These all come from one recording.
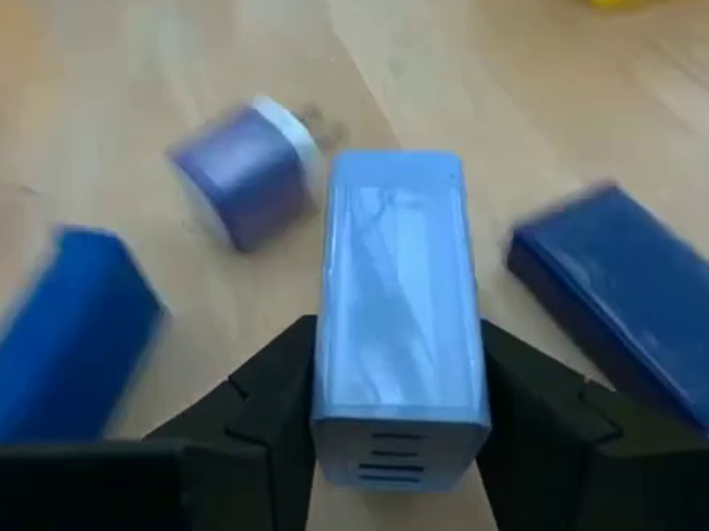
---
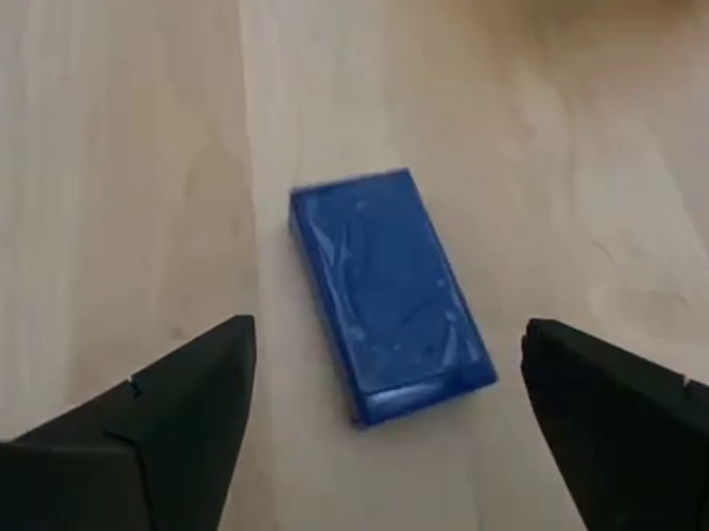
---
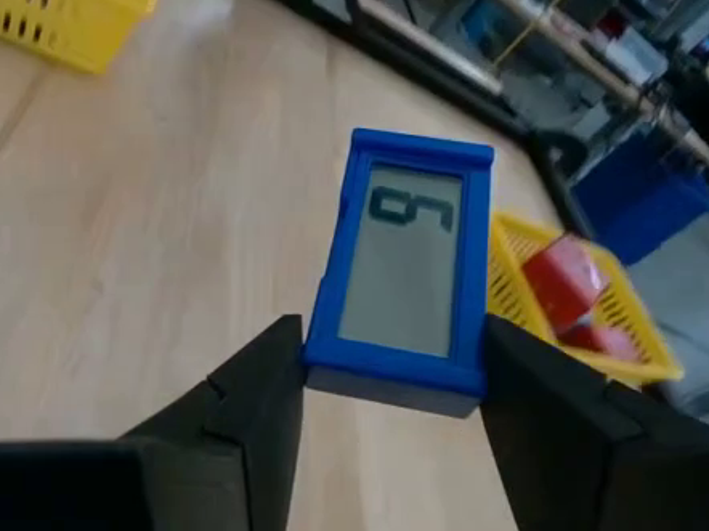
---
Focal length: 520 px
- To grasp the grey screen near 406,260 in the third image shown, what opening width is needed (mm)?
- 20 millimetres
